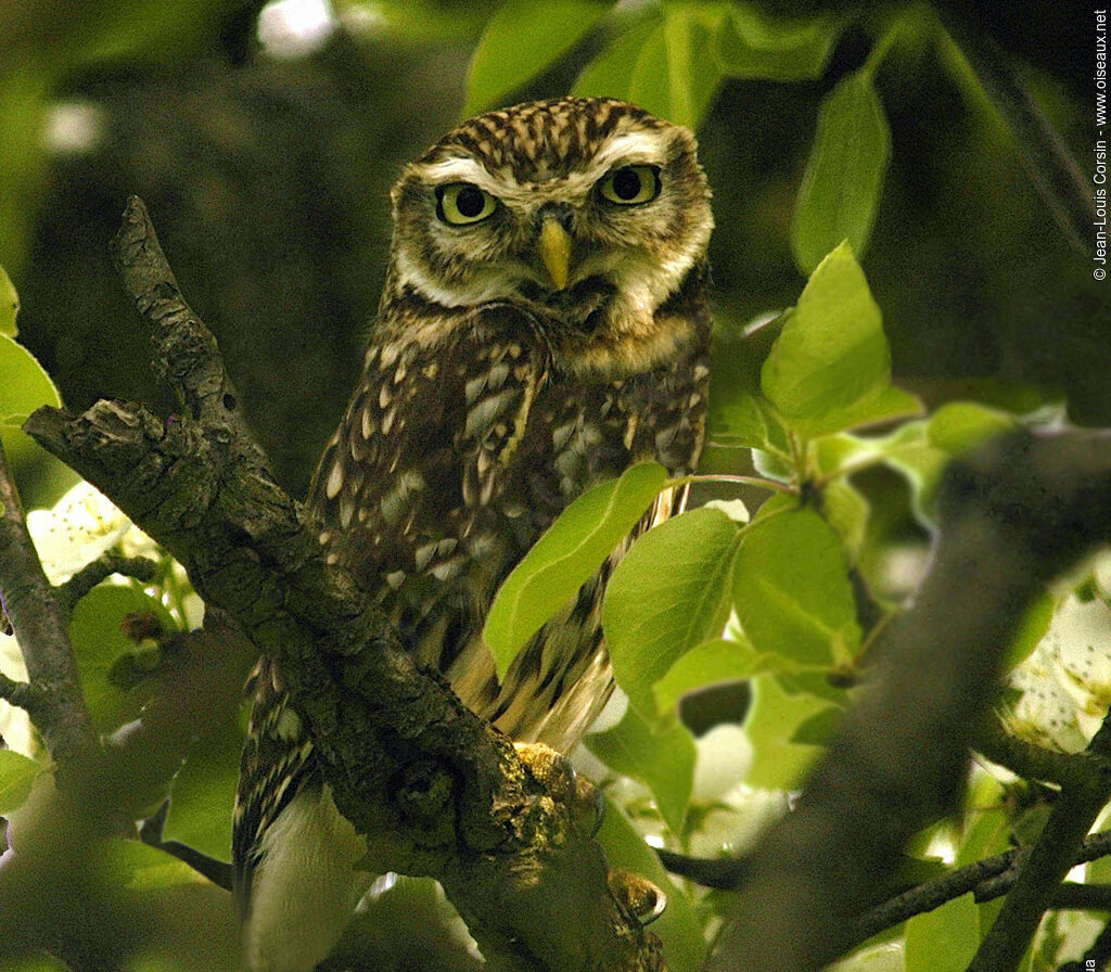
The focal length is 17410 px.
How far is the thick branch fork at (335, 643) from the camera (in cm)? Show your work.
Opposite edges: (116, 255), (664, 968)
Real size ≈ 19.6 cm
Size in pixels = √((664 − 116)² + (968 − 255)²) = 899 px
Distance from the camera = focal length × real size / size in pixels = 17410 × 19.6 / 899 = 379.6 cm
